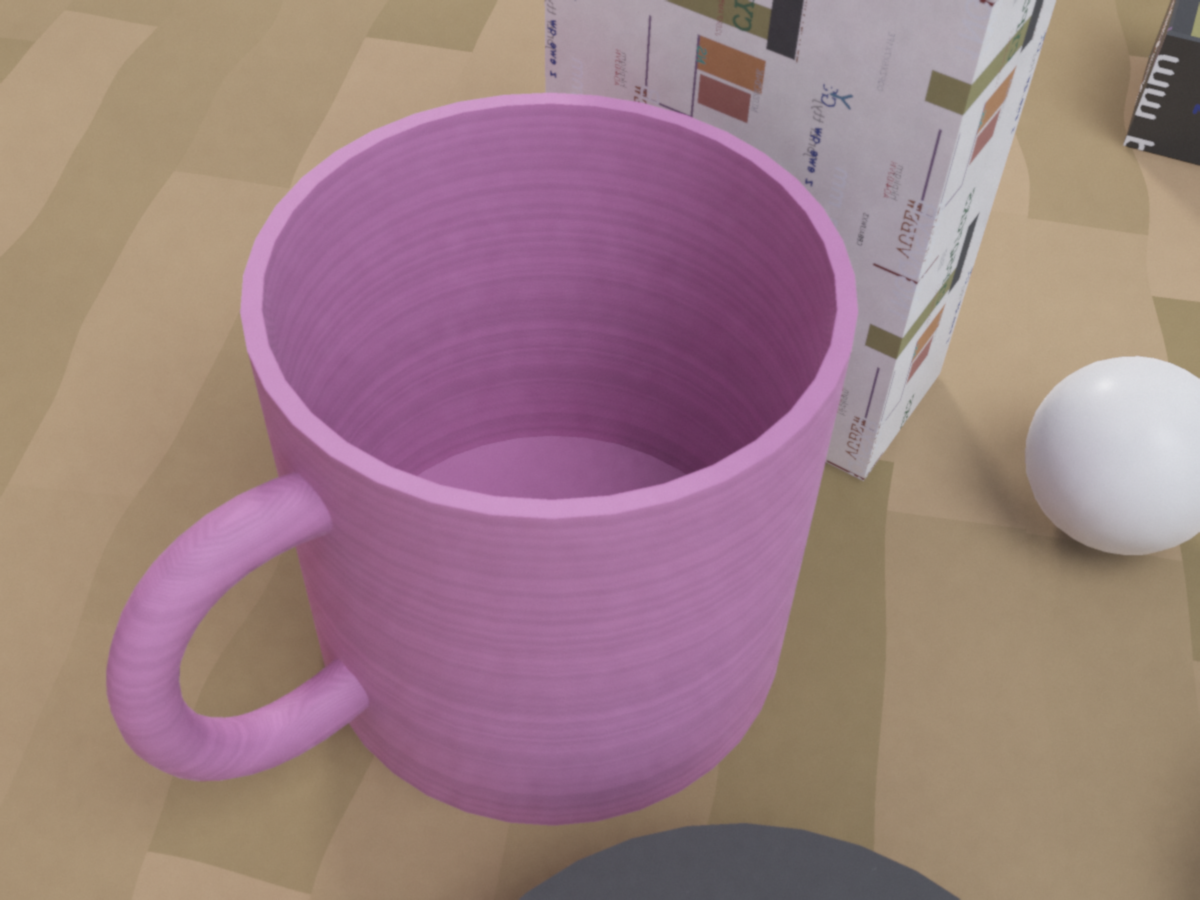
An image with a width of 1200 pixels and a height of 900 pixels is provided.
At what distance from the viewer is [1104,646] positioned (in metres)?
0.271

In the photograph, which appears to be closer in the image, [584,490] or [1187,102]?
[584,490]

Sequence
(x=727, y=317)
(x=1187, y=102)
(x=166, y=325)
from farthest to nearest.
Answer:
(x=1187, y=102) → (x=166, y=325) → (x=727, y=317)

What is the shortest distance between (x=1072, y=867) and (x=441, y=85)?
260mm

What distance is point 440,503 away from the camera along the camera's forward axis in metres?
0.176

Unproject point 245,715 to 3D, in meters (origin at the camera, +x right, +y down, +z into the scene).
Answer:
(-0.058, 0.043, 0.224)

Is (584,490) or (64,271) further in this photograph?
(64,271)

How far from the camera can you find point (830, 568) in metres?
0.281

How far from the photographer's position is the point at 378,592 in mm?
201

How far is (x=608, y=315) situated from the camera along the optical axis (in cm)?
26.8

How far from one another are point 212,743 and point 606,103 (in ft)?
0.400

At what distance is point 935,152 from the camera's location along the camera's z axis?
0.231 metres

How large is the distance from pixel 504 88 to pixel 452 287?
0.479ft

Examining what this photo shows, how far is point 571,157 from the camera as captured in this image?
240 mm

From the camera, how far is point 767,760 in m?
0.253

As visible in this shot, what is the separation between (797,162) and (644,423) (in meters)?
0.066

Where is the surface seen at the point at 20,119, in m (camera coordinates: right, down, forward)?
(-0.156, -0.089, 0.370)

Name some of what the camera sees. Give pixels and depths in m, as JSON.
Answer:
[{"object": "ball", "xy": [1120, 455], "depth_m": 0.258}]
